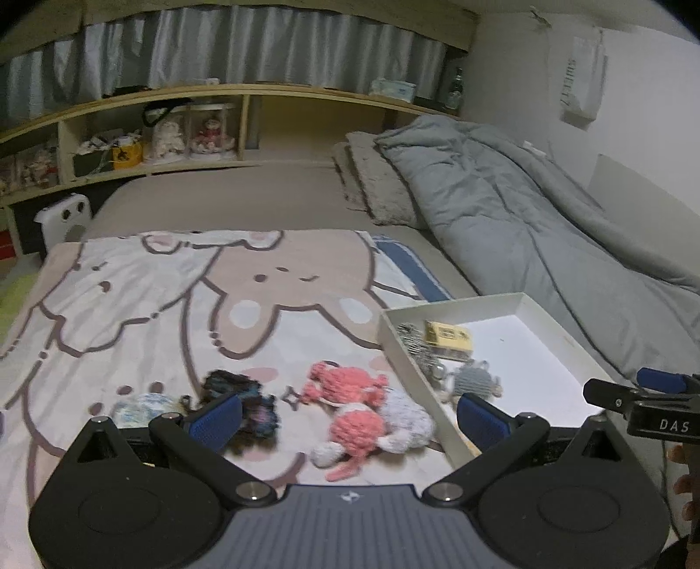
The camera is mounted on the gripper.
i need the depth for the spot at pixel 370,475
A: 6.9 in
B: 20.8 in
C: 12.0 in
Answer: C: 12.0 in
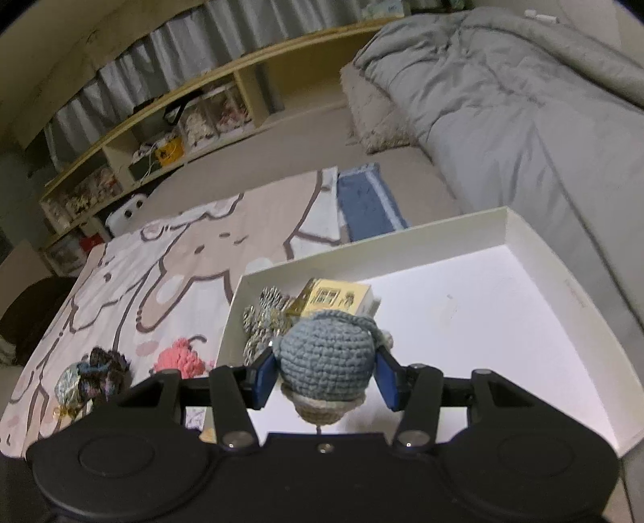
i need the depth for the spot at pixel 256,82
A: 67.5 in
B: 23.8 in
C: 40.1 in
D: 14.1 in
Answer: C: 40.1 in
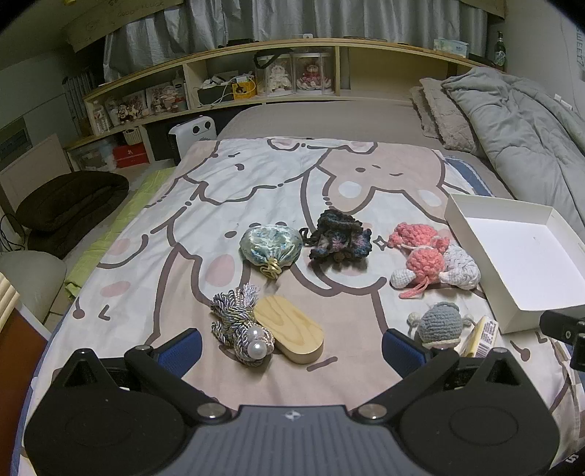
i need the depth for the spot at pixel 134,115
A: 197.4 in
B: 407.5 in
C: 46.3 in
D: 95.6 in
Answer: C: 46.3 in
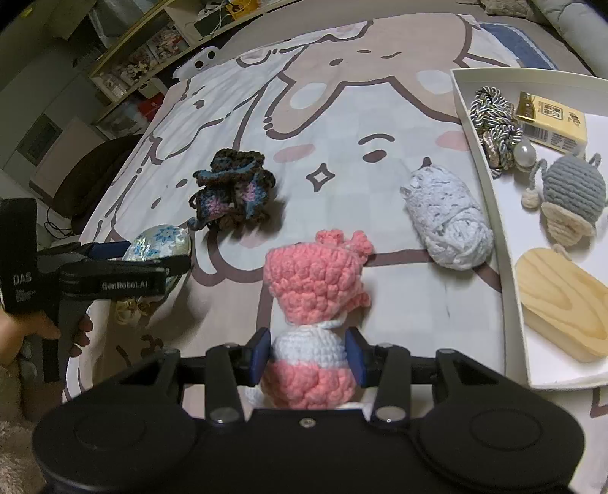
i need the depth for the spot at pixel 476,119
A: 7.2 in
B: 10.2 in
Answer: A: 7.2 in
